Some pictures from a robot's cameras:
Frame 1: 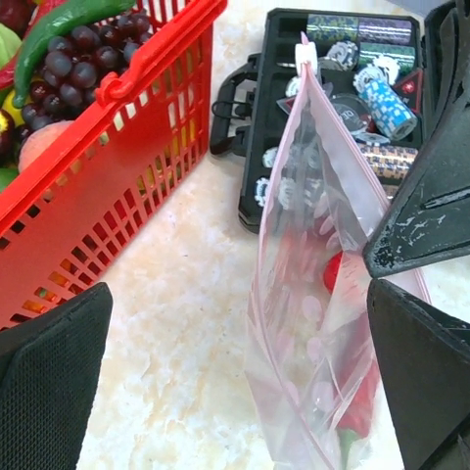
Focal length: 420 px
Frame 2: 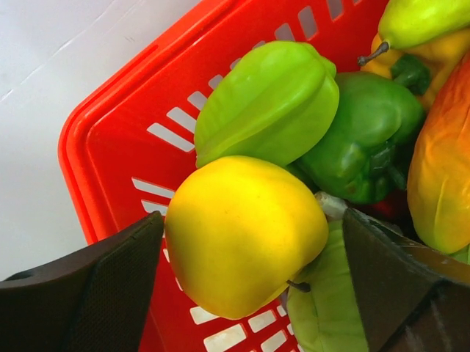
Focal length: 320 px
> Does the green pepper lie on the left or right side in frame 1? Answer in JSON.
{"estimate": "left"}
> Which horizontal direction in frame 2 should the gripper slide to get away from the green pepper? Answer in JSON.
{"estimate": "left"}
